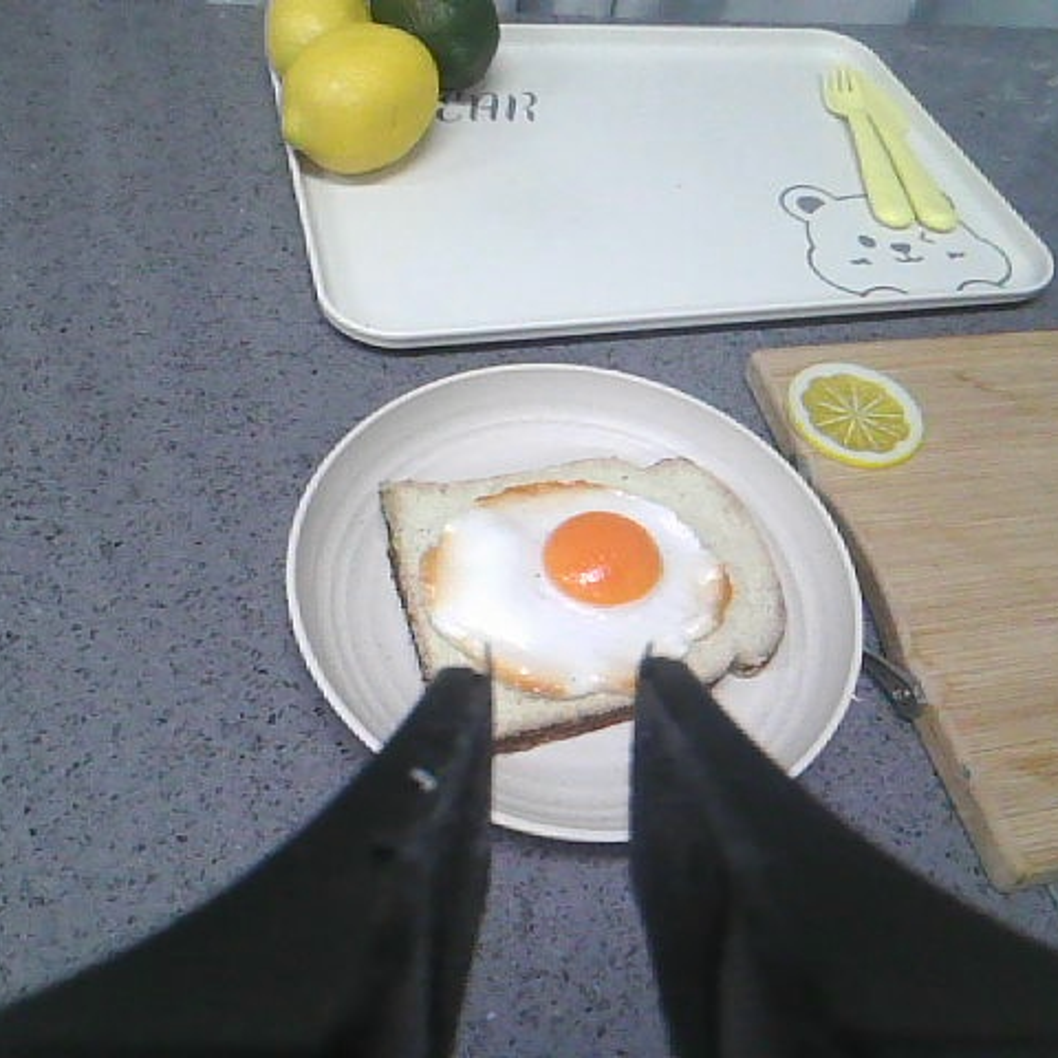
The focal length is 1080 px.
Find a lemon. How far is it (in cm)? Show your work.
Position in the image: (854, 413)
Edge pixels: (789, 392), (921, 436)
Span in pixels = √((921 − 789)² + (436 − 392)²) = 139 px
True span ≈ 6.0 cm
Depth = focal length × true span / span in pixels = 1080 × 6.0 / 139 = 46.6 cm
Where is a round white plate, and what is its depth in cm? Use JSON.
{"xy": [497, 419], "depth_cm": 43.5}
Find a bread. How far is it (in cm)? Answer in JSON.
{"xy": [417, 508], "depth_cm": 38.6}
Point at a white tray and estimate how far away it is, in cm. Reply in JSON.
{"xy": [633, 177], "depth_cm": 58.8}
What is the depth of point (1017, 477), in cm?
46.4
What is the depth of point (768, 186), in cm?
60.3
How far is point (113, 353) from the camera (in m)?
0.440
